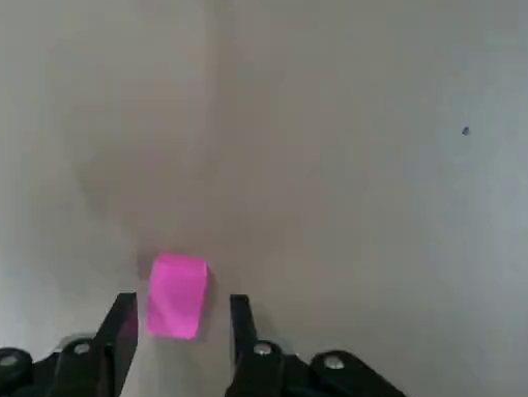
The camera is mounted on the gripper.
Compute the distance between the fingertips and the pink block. 0.015 m.
